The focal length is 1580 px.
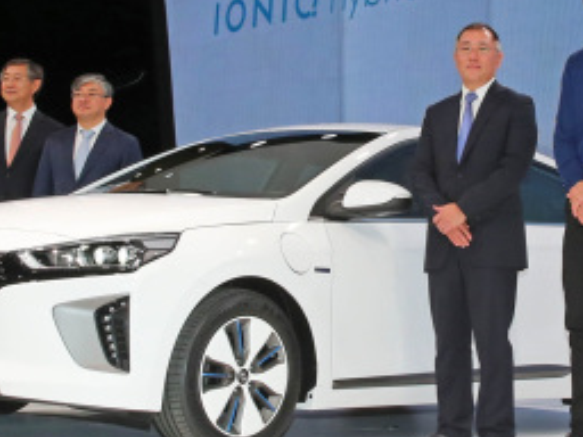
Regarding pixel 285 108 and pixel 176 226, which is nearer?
pixel 176 226

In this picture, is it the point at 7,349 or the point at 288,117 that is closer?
the point at 7,349

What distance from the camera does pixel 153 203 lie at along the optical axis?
562 centimetres

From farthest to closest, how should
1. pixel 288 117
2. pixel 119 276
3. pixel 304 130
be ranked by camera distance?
pixel 288 117 > pixel 304 130 > pixel 119 276

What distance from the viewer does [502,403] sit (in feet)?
18.2

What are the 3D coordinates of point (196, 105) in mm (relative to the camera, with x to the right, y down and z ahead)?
(-676, -810, 11415)

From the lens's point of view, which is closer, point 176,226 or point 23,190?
point 176,226

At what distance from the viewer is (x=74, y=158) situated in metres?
7.04

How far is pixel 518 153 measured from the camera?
551 cm

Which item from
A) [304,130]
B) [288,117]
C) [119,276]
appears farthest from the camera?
[288,117]

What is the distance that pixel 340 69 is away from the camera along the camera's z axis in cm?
997

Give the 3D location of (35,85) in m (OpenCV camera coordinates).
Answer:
(-1.17, -0.61, 7.31)

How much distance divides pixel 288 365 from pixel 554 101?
3364 mm

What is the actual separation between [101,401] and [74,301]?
334mm

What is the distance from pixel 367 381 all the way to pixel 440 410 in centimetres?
28

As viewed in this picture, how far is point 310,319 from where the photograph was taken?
5532 millimetres

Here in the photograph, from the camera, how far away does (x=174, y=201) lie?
565 centimetres

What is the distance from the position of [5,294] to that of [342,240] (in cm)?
122

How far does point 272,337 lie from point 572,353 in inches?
40.4

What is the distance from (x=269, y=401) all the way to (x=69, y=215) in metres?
0.94

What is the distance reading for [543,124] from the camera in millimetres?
8402

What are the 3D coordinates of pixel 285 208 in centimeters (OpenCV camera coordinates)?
(-2, -4, 559)

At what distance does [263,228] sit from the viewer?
5.49m
